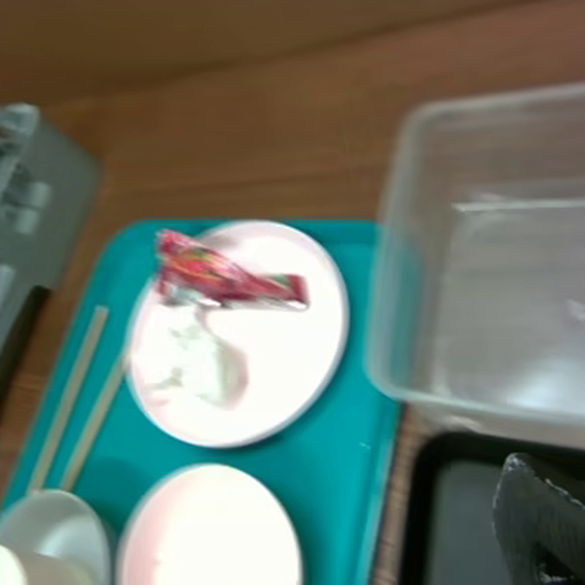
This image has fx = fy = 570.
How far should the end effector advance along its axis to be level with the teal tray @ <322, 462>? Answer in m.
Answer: roughly 0.223 m
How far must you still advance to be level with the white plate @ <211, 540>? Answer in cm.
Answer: roughly 18.8 cm
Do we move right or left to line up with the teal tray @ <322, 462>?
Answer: right
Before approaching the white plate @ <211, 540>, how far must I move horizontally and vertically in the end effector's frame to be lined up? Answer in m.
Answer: left 0.009 m; down 0.235 m
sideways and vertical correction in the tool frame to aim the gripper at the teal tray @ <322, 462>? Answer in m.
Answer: right 0.066 m; down 0.201 m
